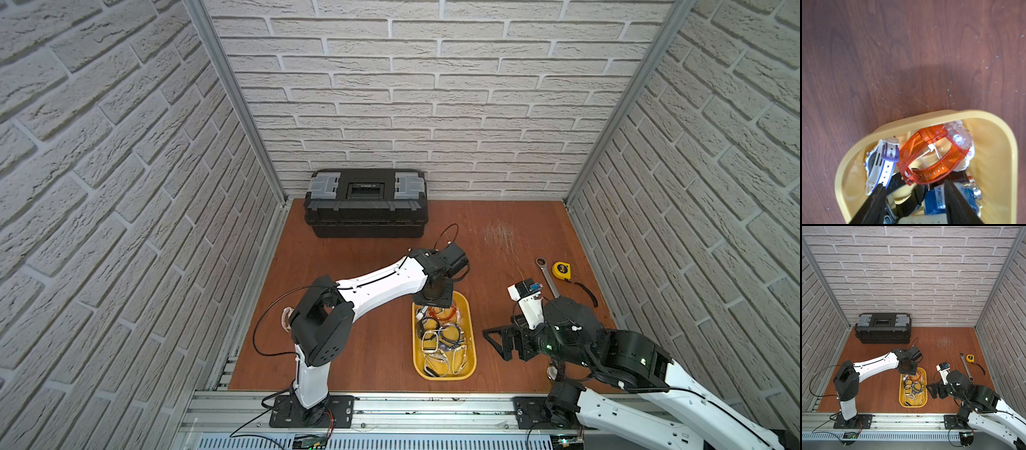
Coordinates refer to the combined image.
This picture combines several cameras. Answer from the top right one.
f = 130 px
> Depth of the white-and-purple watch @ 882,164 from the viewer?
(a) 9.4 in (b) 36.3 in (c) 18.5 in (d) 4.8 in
d
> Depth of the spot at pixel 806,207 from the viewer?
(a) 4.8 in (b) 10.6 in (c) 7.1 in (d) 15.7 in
c
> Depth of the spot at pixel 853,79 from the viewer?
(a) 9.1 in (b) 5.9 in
b
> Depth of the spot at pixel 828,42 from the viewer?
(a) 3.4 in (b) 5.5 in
b
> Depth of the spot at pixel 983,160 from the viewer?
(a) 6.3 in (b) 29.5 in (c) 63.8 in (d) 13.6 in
a
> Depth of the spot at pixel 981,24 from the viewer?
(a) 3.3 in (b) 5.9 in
b
